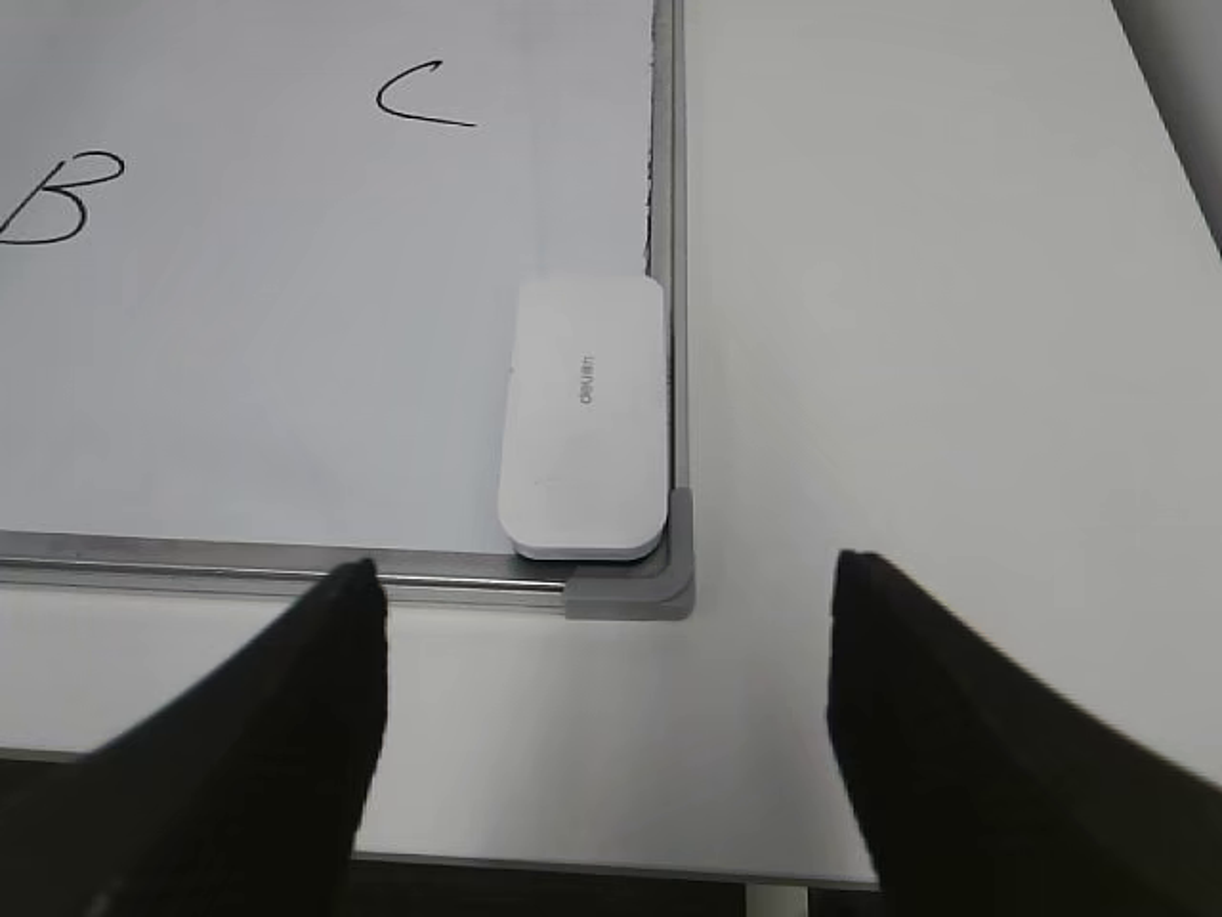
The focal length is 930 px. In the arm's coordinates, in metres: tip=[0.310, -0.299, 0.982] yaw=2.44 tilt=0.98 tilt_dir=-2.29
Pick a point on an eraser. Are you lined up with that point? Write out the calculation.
Eraser: at (585, 417)
Where the gripper would land, going straight down: (573, 849)
Gap right in the image: about 0.002 m
Gap up in the image: about 0.142 m
Image right, in the arm's axes = (cos(yaw), sin(yaw)) = (cos(2.44), sin(2.44)) = (-0.764, 0.645)
Image up, in the arm's axes = (-sin(yaw), cos(yaw)) = (-0.645, -0.764)
Move = gap right * image right + gap up * image up = 0.002 * (-0.764, 0.645) + 0.142 * (-0.645, -0.764) = (-0.093, -0.107) m
Goal = tip + move = (0.310, -0.299) + (-0.093, -0.107) = (0.217, -0.406) m
Distance to move = sqrt((-0.093)^2 + (-0.107)^2) = 0.142 m
Lined up (within 0.02 m)? 0.142 >= 0.02, so no
